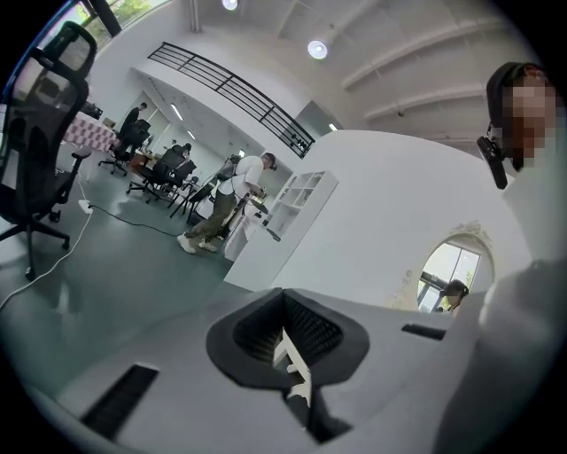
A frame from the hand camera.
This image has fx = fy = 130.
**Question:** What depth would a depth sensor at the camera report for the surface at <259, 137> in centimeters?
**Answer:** The surface at <259, 137> has a depth from the camera of 306 centimeters.

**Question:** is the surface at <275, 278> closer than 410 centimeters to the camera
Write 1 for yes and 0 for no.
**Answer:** 1

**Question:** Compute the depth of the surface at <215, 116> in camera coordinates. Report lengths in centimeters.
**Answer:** The surface at <215, 116> lies at roughly 271 centimeters from the camera.

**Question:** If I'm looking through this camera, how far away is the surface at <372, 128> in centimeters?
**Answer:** In this image, the depth of the surface at <372, 128> is roughly 435 centimeters.

